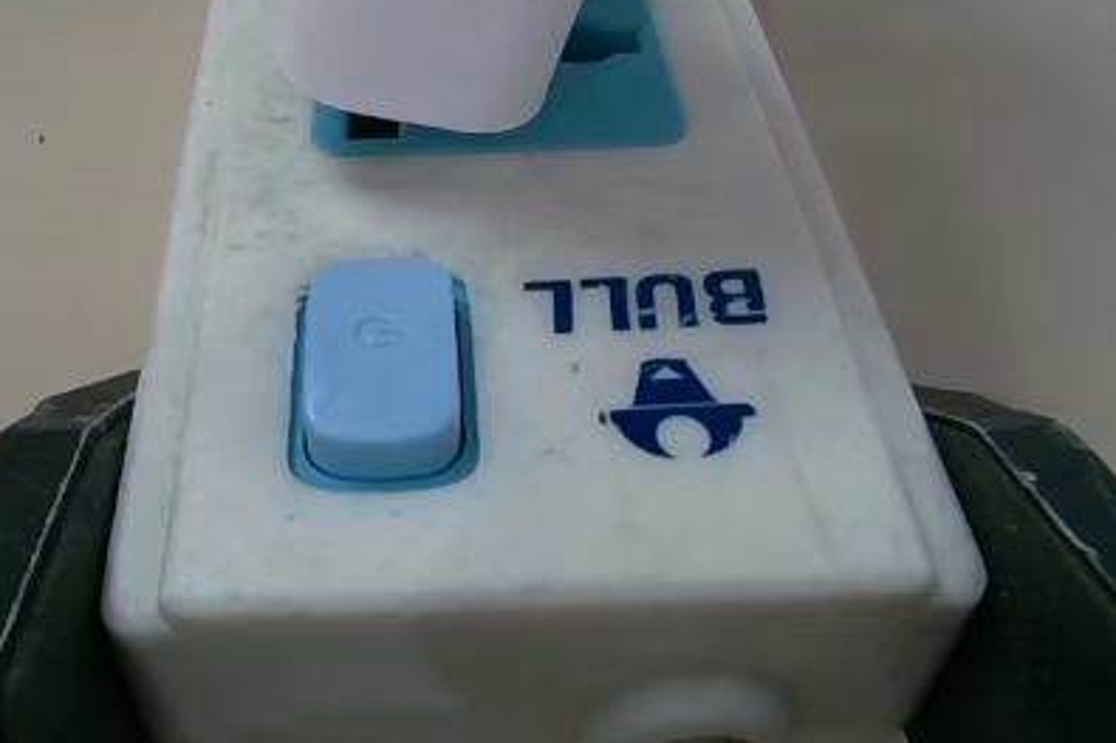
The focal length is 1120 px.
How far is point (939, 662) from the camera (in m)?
0.072
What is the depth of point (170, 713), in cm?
7.3
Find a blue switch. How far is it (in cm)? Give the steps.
Pixel: (377, 337)
Edges: (300, 370), (461, 370)
Apparent size = 461 - 300 = 161 px
Actual size ≈ 1.1 cm
Depth = focal length × actual size / apparent size = 1120 × 1.1 / 161 = 7.7 cm
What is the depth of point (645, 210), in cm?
8.8
